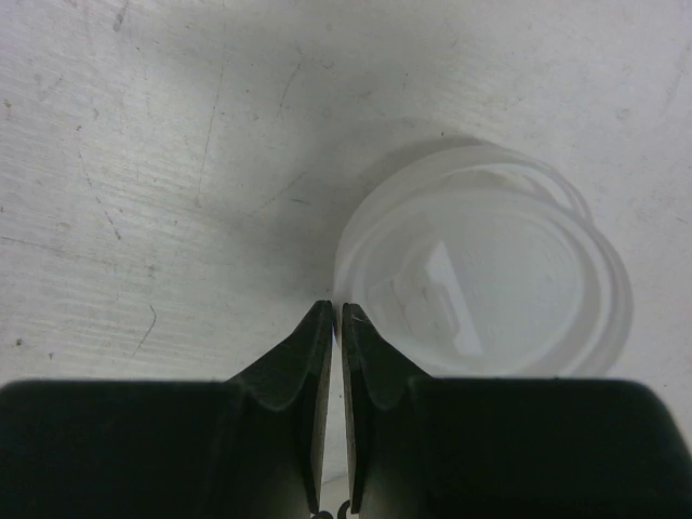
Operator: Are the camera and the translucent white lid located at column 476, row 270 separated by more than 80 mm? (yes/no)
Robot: Yes
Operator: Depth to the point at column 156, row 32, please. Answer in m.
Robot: 0.121 m
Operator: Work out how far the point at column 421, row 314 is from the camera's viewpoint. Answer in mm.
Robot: 177 mm
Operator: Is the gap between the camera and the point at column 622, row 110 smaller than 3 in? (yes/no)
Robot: No
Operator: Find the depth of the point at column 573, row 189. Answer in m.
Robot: 0.173 m
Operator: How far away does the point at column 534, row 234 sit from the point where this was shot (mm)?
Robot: 176 mm
